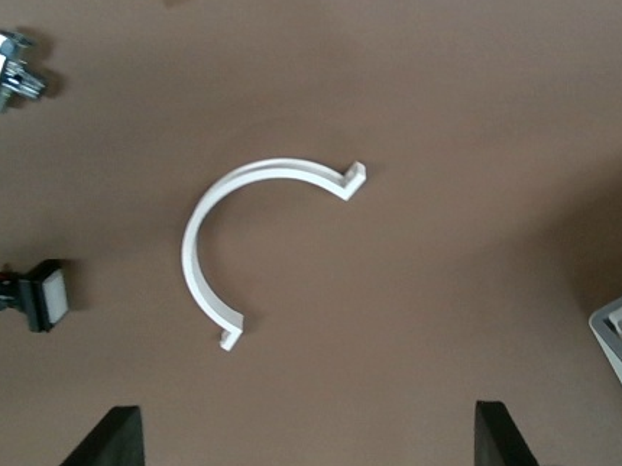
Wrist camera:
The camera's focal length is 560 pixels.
From the end effector fingertips to the white clip at pixel 197,248 it is 32.1 cm.
